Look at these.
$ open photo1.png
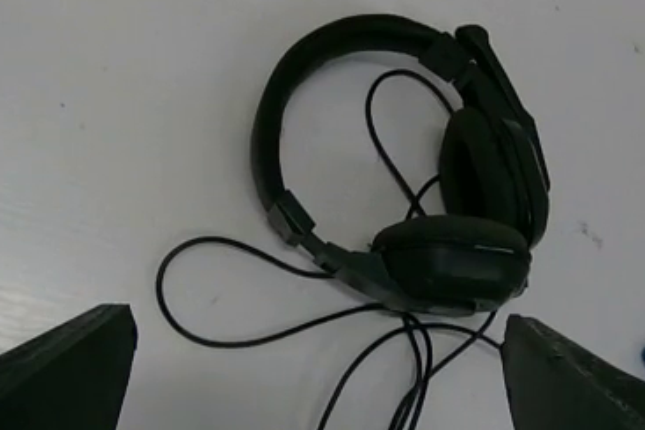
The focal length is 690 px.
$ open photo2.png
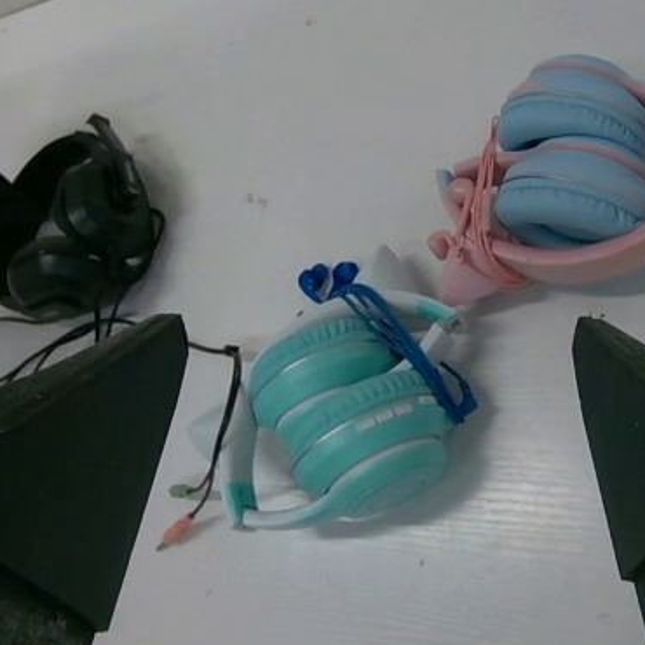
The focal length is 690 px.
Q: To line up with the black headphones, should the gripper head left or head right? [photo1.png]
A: Right
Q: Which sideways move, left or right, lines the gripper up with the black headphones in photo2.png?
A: Left
